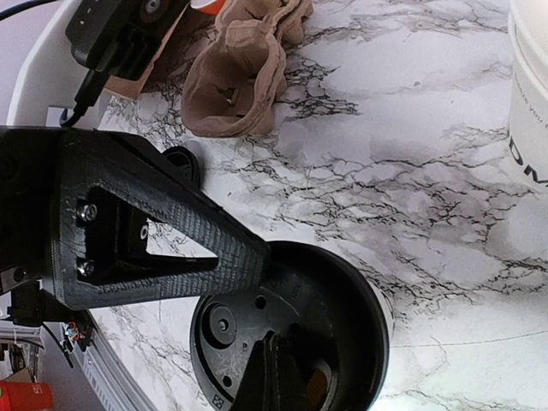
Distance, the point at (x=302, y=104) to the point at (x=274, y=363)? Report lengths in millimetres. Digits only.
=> 236
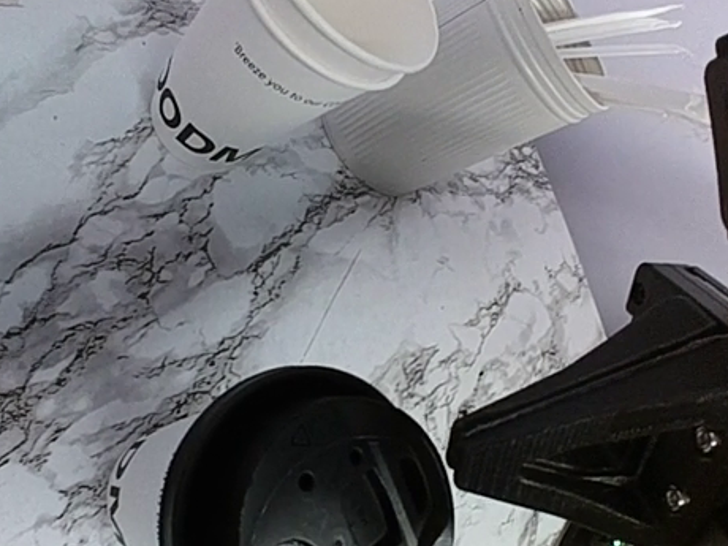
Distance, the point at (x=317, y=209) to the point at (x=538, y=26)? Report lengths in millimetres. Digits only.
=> 161
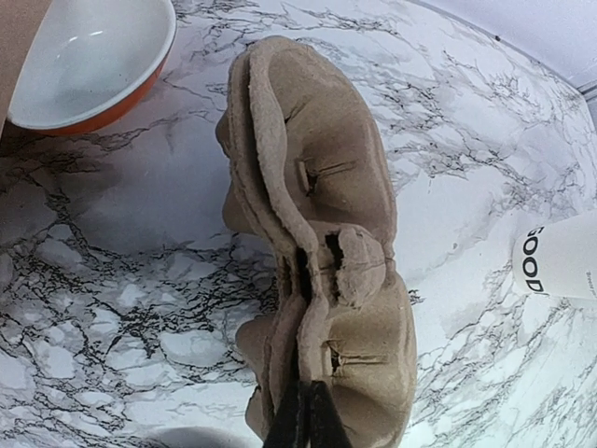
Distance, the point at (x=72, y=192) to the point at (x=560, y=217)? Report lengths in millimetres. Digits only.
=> 497
